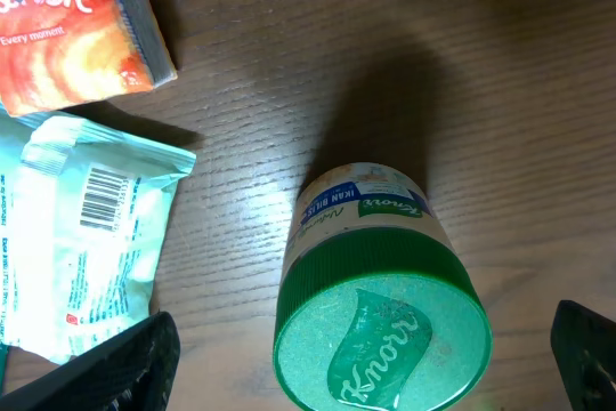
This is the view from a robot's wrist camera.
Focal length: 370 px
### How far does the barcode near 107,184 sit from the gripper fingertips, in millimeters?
Measured at the fingertips, my distance to the barcode near 107,184 is 115 millimeters.

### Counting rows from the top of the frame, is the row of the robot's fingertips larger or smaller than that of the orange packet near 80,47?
The row number is larger for the robot's fingertips.

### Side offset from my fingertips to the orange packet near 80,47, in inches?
To line the gripper up with the orange packet near 80,47, it needs to move 3.4 inches to the left.

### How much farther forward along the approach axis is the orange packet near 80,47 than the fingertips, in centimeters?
The forward distance from the fingertips along the tool axis to the orange packet near 80,47 is 5.2 centimeters.

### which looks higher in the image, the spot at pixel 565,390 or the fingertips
The fingertips are higher in the image.

